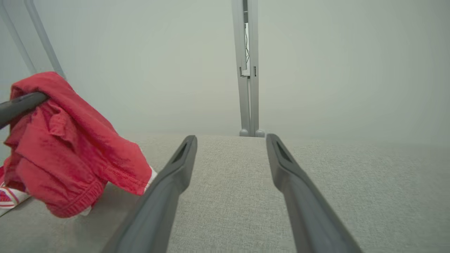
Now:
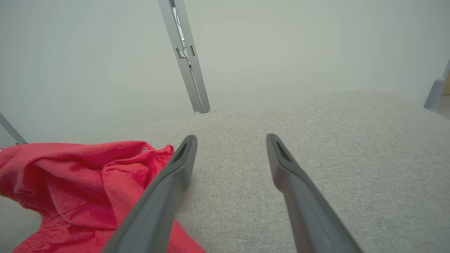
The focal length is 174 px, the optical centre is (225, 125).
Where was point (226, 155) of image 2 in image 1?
hidden
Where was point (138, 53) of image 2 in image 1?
[203, 65]
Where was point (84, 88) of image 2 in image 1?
[148, 88]
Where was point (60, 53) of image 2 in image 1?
[135, 55]
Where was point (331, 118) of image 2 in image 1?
[417, 181]
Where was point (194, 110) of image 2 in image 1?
[242, 127]
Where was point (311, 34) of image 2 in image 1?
[388, 73]
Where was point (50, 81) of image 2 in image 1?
[121, 77]
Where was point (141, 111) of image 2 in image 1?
[191, 118]
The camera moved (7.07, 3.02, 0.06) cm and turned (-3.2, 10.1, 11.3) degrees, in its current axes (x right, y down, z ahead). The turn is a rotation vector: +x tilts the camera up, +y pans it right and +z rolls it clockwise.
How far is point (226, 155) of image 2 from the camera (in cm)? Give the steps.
In image 1: hidden, so can't triangulate
Depth ≈ 27.6 cm
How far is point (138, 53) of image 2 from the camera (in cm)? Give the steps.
In image 1: (203, 65)
Lens distortion: small
Without the rotation = (203, 65) rotated by (3.2, -10.1, -11.3) degrees = (157, 60)
Shift in x = 157 − 138 = 19 px
Pixels from centre = 157 − 225 = -68 px
Depth = (focal length × move right − pixels from centre × move ahead) ÷ shift = (174 × 7.07 − (-68) × 0.06) ÷ 19 = (1230.18 − (-4.08)) ÷ 19 = 1234.26 ÷ 19 = 65.0 cm
